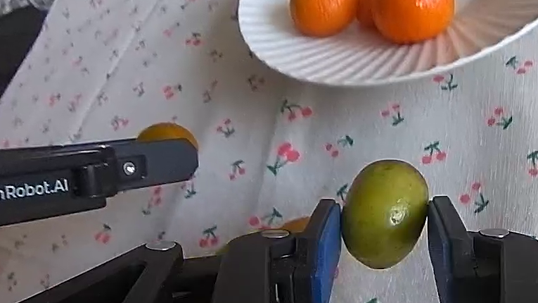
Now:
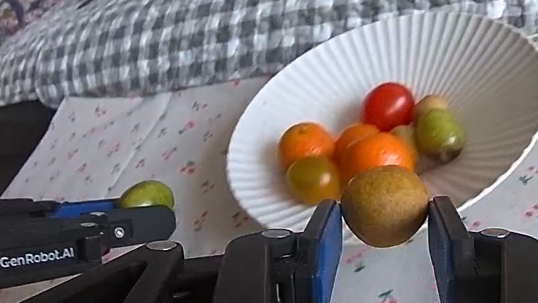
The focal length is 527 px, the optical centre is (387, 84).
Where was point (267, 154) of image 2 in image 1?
[283, 7]
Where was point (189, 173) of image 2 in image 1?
[195, 44]
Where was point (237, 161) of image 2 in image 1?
[249, 16]
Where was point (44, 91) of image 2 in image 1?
out of view
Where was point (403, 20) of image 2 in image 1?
out of view
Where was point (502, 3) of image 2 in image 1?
out of view
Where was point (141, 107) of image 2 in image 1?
out of view
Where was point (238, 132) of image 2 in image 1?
out of view
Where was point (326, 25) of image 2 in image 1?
out of view
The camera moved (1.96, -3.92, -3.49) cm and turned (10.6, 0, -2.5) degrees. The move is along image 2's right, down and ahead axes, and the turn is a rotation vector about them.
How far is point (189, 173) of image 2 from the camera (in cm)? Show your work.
Same point in image 1: (195, 44)
Lens distortion: too large to triangulate
Depth ≈ 40.3 cm
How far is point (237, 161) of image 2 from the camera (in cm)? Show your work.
Same point in image 1: (249, 16)
Lens distortion: too large to triangulate
Depth ≈ 33.7 cm
